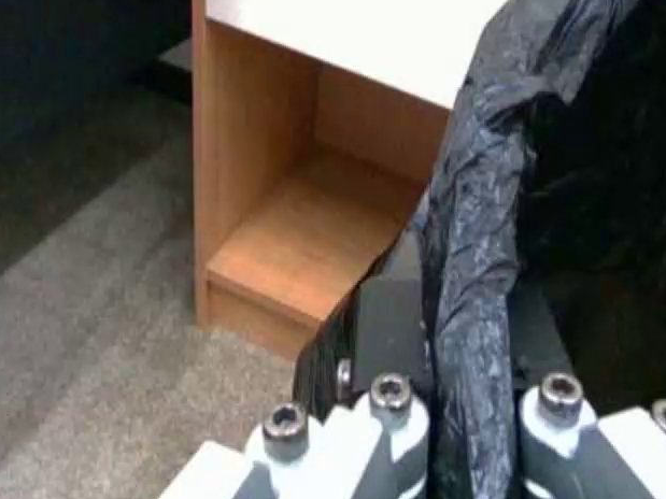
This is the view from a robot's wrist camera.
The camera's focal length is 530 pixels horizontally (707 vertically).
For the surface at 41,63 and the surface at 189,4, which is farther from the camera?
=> the surface at 189,4
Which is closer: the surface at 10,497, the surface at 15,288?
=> the surface at 10,497
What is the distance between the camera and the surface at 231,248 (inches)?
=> about 24.7in
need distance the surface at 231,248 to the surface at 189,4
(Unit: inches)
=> about 9.1in
